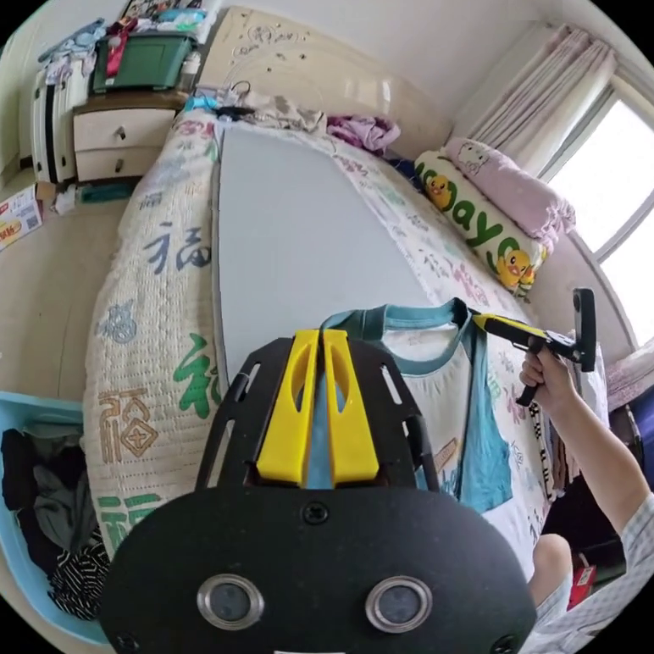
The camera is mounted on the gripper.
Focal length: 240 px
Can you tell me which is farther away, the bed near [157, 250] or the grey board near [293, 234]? It's the grey board.
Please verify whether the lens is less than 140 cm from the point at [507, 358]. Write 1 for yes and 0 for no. 1
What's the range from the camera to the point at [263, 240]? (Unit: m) Around 0.366 m.
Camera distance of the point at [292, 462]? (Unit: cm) The depth is 6.3 cm.
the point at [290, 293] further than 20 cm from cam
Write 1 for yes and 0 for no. 1
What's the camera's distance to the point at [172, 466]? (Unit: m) It's 0.175 m away.
